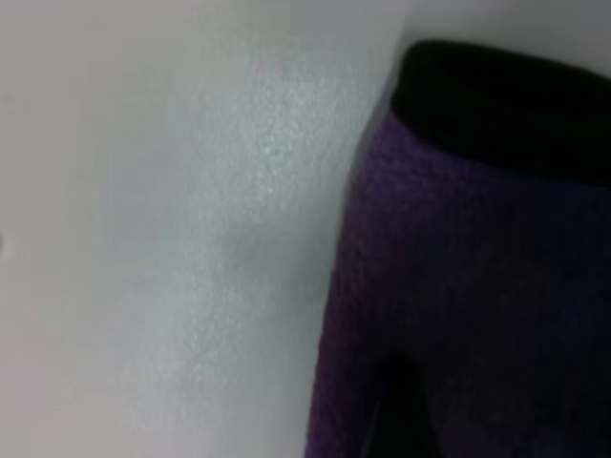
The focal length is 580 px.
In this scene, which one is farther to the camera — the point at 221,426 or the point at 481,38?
the point at 221,426

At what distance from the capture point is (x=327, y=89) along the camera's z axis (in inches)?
4.38

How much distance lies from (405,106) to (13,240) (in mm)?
84

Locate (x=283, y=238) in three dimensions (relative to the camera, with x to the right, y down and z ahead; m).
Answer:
(-0.004, 0.001, 0.121)

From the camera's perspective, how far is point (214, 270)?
12.3 cm

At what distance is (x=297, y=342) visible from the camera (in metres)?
0.129

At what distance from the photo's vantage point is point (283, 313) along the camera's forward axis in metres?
0.126

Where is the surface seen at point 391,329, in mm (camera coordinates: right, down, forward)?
(19, 20, 121)

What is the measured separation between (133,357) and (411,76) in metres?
0.084

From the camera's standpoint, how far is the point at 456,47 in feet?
0.360

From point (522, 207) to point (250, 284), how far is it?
2.24 inches

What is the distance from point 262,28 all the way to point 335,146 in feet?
0.085

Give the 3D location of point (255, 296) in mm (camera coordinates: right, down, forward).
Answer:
(-10, 13, 125)

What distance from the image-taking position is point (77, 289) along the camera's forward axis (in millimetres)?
124

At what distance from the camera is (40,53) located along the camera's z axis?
109mm

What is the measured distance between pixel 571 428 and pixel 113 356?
9.9 centimetres

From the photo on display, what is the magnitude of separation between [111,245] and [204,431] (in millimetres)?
49

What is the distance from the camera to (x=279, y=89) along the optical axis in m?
0.111

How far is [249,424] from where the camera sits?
5.31 inches

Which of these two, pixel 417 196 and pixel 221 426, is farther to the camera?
pixel 221 426
